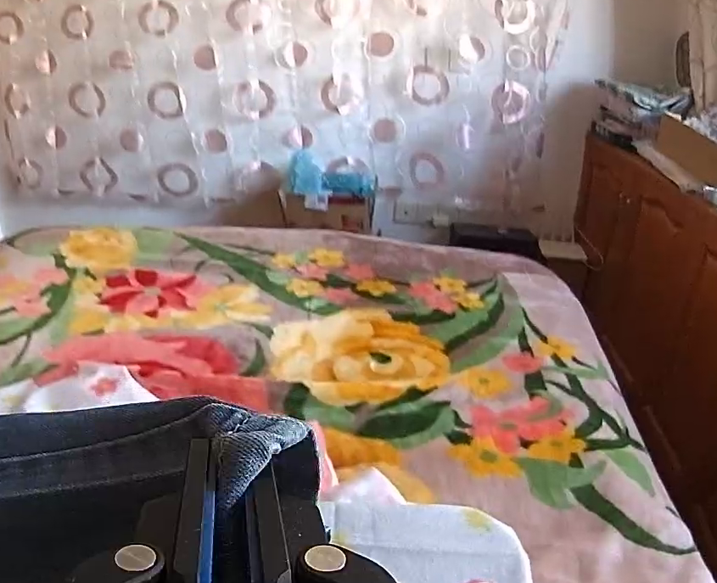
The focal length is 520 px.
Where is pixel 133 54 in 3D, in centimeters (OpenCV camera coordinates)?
(-77.0, -89.2, 170.9)

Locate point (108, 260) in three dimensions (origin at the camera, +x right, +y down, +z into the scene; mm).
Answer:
(-506, -70, 1009)

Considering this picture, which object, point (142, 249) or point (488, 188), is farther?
point (488, 188)

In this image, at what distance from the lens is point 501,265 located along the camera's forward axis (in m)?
1.205

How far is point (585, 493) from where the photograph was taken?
57.2 centimetres

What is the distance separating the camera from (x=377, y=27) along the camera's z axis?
1718mm

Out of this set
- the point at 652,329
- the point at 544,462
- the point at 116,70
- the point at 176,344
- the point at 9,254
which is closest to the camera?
the point at 544,462

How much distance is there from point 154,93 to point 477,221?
4.173ft

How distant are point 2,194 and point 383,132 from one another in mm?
1608

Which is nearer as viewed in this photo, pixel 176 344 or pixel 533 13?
pixel 176 344

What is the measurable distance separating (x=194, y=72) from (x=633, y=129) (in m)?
1.534

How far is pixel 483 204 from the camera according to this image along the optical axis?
193.5 cm

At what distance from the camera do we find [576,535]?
514mm

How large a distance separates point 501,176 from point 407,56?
21.10 inches

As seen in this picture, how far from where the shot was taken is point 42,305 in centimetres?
80.4

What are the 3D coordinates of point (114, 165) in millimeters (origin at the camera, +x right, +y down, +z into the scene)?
(-919, -508, 1878)

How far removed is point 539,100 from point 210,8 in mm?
1194

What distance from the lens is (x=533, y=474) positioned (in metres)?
0.601

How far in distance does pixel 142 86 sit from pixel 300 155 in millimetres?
641

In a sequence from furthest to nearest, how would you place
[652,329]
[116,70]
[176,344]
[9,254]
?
[116,70] → [652,329] → [9,254] → [176,344]

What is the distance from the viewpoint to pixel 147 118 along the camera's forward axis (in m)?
1.812

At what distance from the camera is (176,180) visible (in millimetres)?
1913

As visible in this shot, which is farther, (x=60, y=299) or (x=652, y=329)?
(x=652, y=329)
